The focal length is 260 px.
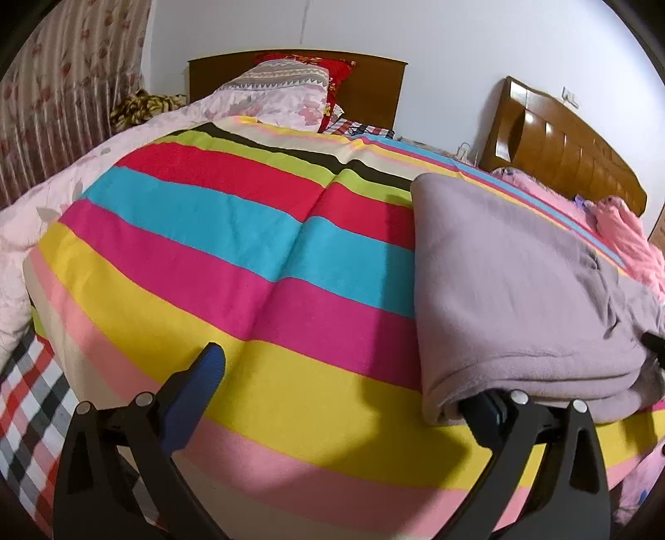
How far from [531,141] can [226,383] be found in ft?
5.690

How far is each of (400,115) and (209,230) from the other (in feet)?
5.119

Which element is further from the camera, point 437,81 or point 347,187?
point 437,81

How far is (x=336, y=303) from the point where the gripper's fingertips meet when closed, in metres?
0.020

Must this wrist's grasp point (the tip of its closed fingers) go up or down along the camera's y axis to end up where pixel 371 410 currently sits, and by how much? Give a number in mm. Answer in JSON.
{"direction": "down", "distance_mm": 26}

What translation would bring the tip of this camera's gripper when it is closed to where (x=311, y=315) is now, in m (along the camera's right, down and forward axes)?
(-0.010, -0.012, 0.002)

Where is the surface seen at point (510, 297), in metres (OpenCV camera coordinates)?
(0.098, 0.014, 0.115)

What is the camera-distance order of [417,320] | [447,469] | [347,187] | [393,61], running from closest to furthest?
[447,469] → [417,320] → [347,187] → [393,61]

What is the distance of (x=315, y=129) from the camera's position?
939 mm

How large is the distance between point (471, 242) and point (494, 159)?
1507 mm

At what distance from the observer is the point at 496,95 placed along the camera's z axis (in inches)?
40.77

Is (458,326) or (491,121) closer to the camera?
(458,326)

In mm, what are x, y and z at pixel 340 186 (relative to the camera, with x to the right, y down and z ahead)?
(10, -82, 237)

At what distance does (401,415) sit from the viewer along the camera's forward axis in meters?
0.098

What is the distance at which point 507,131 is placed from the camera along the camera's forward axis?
3.585 ft

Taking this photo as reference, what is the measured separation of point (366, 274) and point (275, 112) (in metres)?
1.011

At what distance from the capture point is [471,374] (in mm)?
77

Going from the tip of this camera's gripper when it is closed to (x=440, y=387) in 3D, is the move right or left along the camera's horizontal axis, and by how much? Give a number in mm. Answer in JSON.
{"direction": "right", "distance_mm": 42}

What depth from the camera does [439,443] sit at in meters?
0.088

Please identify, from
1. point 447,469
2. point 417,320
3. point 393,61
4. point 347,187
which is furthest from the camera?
point 393,61

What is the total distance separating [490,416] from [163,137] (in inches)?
18.40

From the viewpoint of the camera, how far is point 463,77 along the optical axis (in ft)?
3.412

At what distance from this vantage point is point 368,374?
11.2cm

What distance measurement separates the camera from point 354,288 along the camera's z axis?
149 millimetres

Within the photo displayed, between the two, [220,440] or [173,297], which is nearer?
[220,440]

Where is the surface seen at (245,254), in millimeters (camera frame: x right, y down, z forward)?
(-55, -12, 161)

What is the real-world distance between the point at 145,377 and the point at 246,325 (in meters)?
0.067
